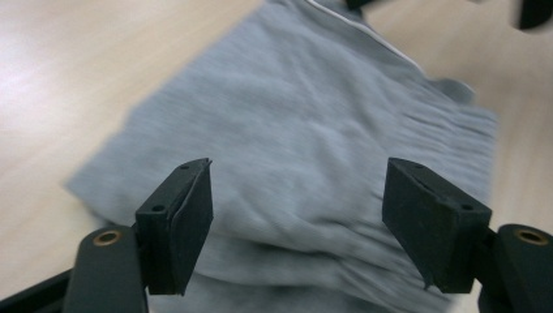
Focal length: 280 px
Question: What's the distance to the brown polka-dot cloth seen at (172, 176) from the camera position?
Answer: I can't find the brown polka-dot cloth in this picture.

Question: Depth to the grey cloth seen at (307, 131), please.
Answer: 18.3 centimetres

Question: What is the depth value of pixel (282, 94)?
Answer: 19.6 centimetres

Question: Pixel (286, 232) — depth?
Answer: 13.3 centimetres

